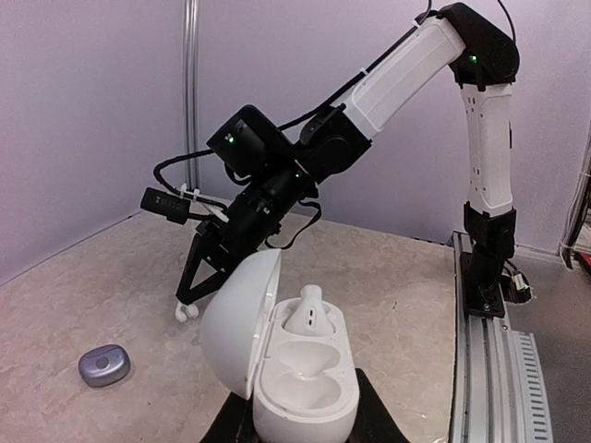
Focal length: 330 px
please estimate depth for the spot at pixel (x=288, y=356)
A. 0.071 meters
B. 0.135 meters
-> A.
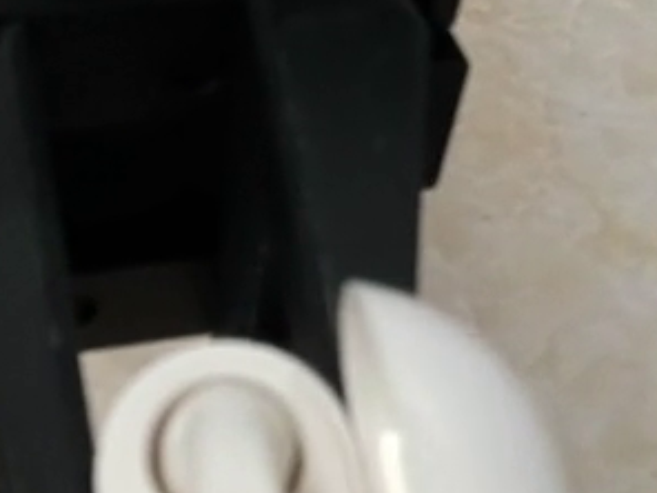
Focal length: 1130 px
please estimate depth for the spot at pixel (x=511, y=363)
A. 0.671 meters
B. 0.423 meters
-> B.
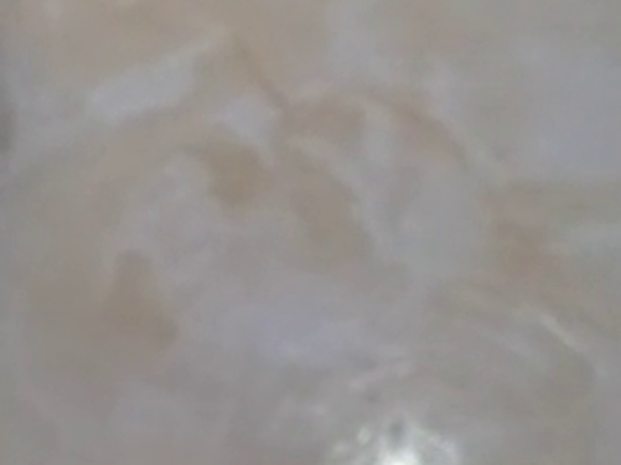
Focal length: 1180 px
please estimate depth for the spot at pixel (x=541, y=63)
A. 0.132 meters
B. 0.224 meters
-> A.
